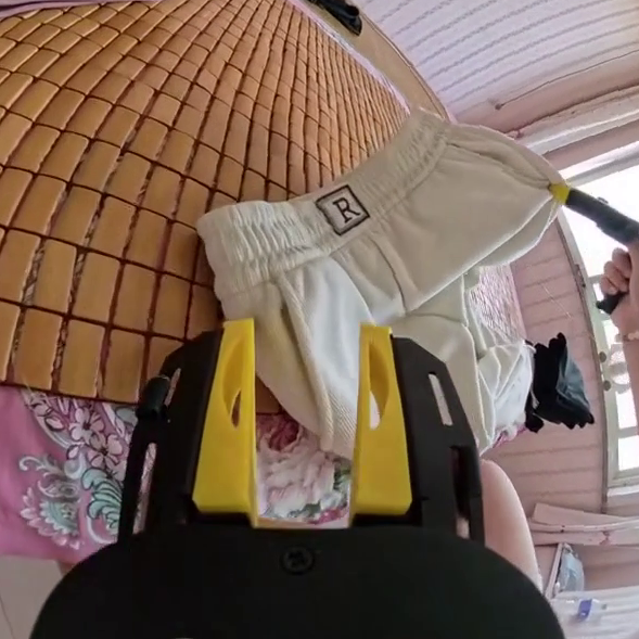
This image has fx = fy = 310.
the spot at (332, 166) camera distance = 40.5 cm
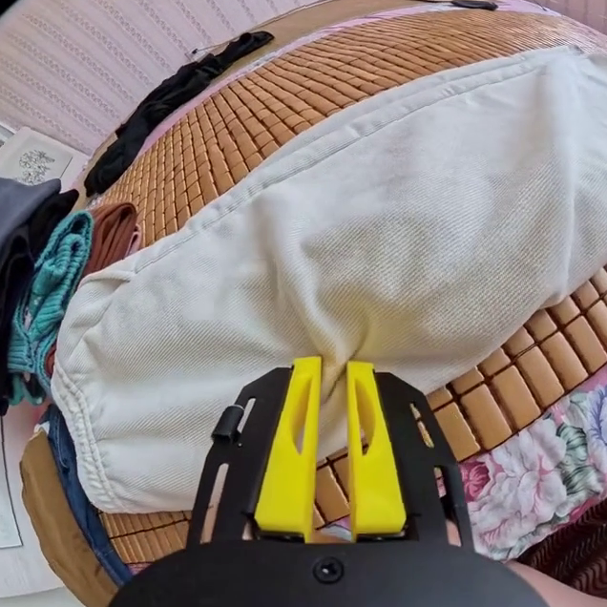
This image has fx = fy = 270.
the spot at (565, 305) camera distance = 14.4 cm
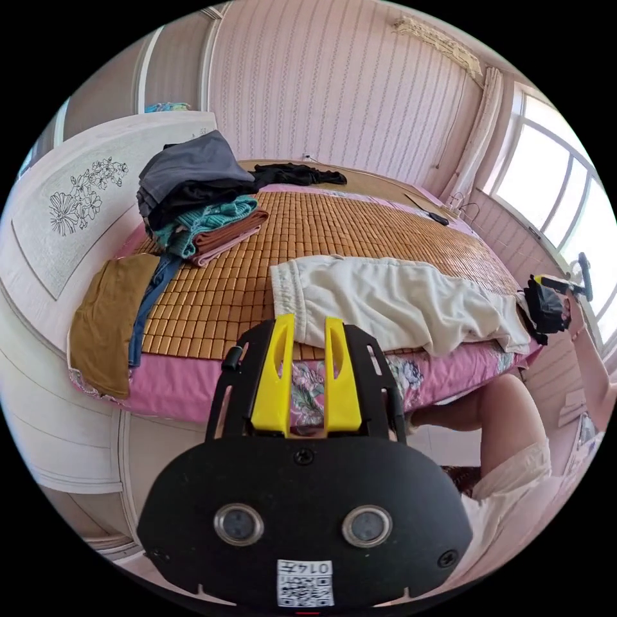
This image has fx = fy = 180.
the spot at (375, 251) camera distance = 62.6 cm
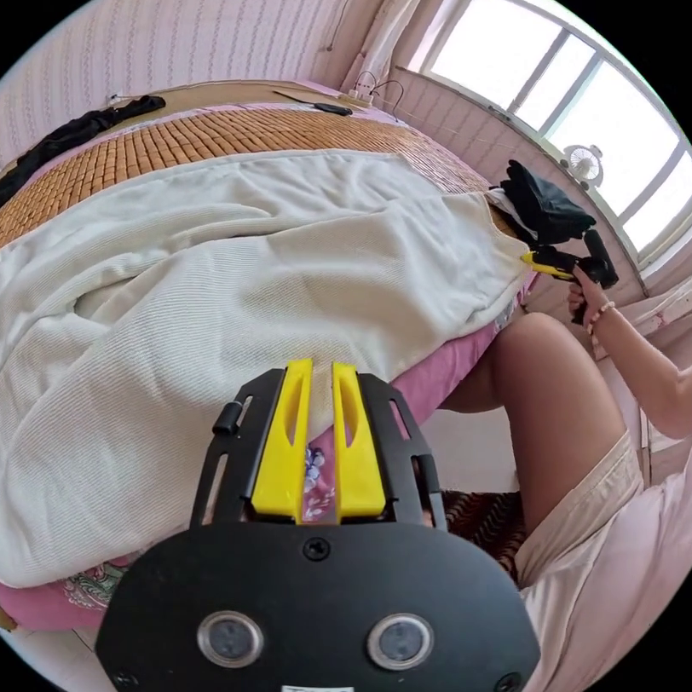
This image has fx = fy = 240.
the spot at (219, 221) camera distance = 27.1 cm
